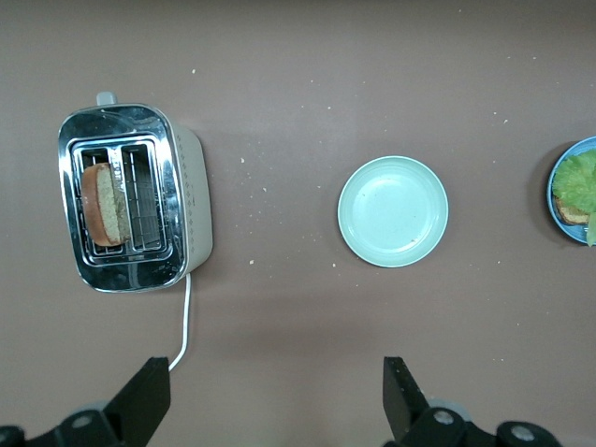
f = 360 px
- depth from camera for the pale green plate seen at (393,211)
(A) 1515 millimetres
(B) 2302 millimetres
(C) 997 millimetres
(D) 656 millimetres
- (D) 656 millimetres
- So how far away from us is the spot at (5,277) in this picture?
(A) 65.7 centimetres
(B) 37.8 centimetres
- (A) 65.7 centimetres
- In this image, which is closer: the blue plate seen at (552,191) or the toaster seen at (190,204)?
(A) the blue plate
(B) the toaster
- (B) the toaster
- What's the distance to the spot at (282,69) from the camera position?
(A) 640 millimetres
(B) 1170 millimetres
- (A) 640 millimetres
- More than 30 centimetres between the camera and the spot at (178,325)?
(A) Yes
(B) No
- (A) Yes
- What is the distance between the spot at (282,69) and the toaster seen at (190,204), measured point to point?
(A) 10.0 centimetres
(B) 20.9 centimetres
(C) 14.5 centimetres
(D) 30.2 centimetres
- (D) 30.2 centimetres
